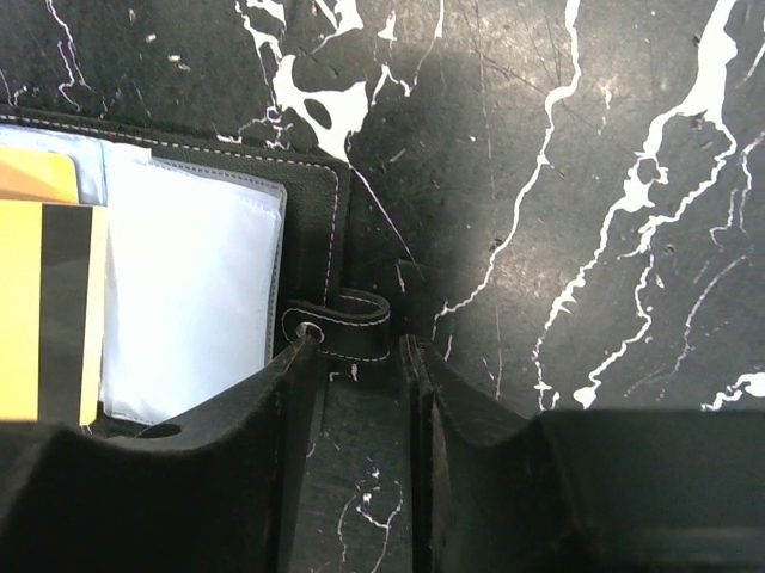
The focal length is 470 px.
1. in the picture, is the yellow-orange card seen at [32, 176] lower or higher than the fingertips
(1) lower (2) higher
2
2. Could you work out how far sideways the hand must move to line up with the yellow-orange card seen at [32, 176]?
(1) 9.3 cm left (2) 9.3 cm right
1
